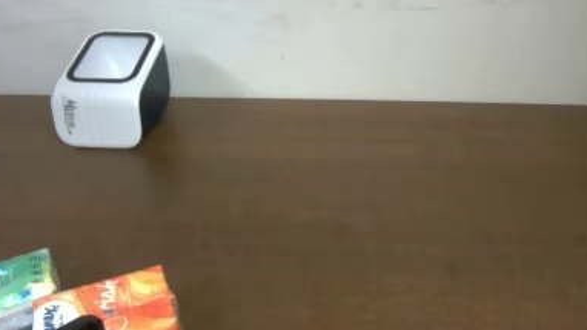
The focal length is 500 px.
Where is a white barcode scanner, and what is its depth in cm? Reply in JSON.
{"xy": [111, 94], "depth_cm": 48.5}
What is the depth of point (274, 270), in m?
0.357
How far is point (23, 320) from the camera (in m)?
0.291
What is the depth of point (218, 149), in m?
0.514
